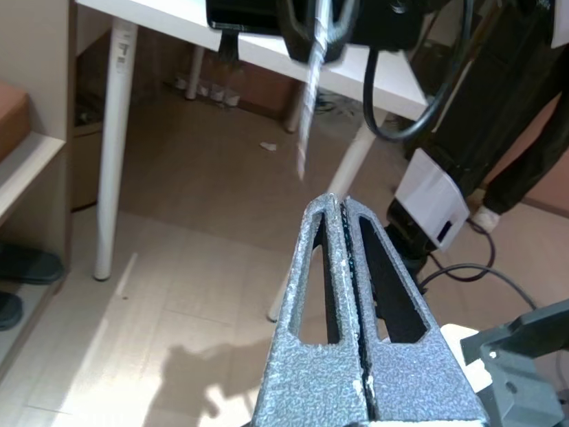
(1) Does the surface at (92,326) lie farther from the camera than the surface at (317,312)?
Solution: No.
(2) How much distance lies between the surface at (317,312) and the surface at (161,247), point to point, in centimetres? Roughly is fine. Spell it out.
Solution: Fifty centimetres.
(3) How far does the surface at (126,234) lie from the point of view of this shot, in centimetres? Roughly is fine. Spell it out.
Solution: One hundred thirty centimetres.
